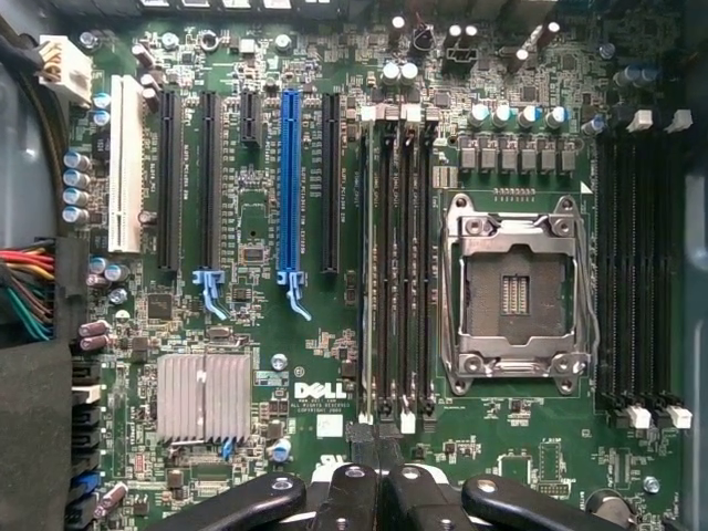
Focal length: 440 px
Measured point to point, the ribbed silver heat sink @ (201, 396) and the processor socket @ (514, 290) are 17cm apart.
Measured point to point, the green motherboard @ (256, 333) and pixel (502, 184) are 15cm apart.
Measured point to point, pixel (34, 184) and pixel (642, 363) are 32cm apart.
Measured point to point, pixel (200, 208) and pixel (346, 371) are 11cm apart.
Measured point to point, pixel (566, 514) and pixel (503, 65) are 21cm apart.
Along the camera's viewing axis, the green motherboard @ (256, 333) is 22cm out.
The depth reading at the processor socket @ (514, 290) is 22cm.
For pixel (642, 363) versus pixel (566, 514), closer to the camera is pixel (566, 514).
